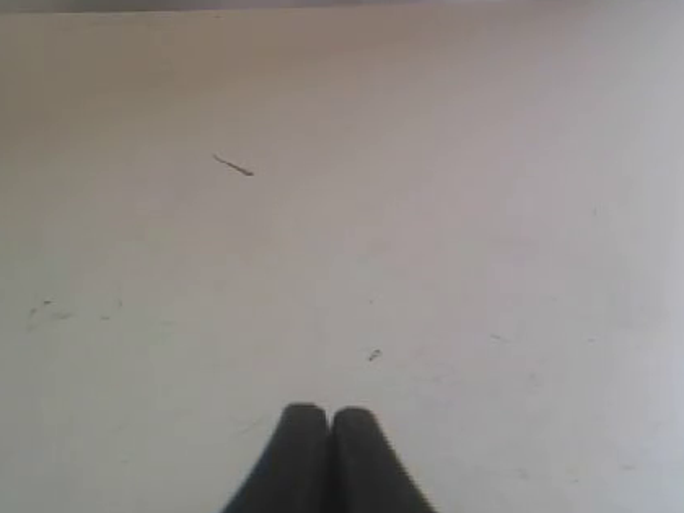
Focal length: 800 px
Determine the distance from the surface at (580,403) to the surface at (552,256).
~106 millimetres.
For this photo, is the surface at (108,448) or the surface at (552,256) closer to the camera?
The surface at (108,448).
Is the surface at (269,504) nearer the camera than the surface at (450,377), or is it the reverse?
The surface at (269,504).
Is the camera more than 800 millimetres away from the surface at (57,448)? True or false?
False.
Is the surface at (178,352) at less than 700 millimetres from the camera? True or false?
True.
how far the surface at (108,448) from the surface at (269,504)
~267 millimetres.
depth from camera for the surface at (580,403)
~347 millimetres.
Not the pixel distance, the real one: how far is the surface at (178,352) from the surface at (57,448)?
~69 millimetres.
